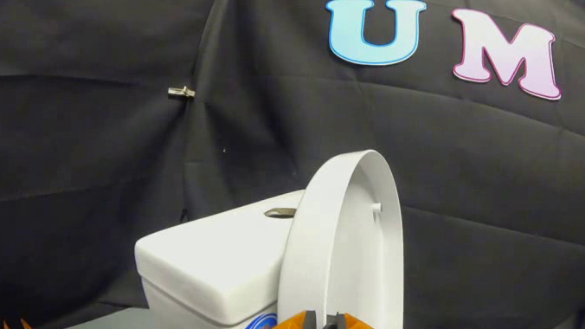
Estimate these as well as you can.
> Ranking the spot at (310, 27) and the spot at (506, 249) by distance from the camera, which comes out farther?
Farther: the spot at (310, 27)
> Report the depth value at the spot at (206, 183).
0.938 m or so.
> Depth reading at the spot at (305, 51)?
Estimated at 0.819 m.
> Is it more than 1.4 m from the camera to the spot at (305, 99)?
no
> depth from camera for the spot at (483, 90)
Around 0.614 m.
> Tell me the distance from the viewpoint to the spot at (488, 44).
Its depth is about 0.616 m.
